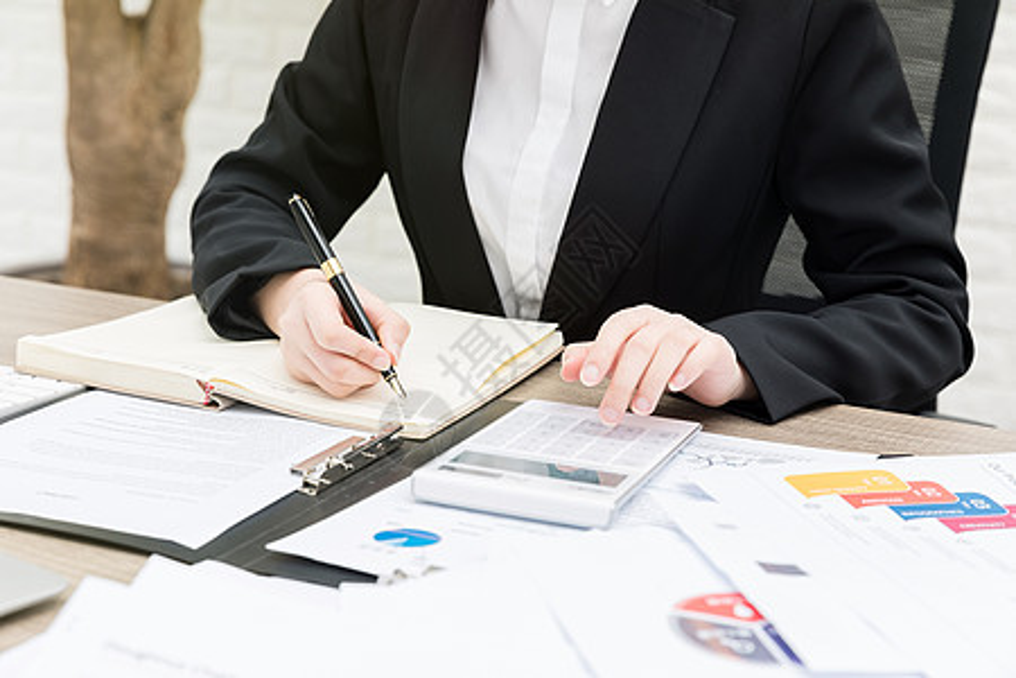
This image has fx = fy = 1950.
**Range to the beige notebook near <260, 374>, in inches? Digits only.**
42.7

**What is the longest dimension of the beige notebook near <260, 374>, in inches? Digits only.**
12.0

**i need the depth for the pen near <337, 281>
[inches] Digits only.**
42.8

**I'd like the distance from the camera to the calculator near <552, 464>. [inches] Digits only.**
37.3

